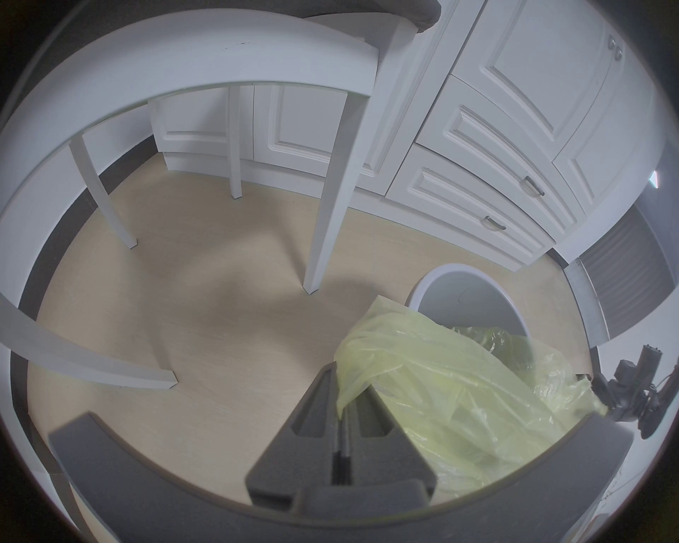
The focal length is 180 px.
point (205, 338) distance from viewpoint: 28.2 cm
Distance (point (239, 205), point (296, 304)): 34.3 cm
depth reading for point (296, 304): 36.8 cm
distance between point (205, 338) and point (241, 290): 11.8 cm
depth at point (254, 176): 50.7 cm
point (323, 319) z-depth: 36.7 cm
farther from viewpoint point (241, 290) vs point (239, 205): Point (239, 205)
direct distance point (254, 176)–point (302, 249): 30.9 cm
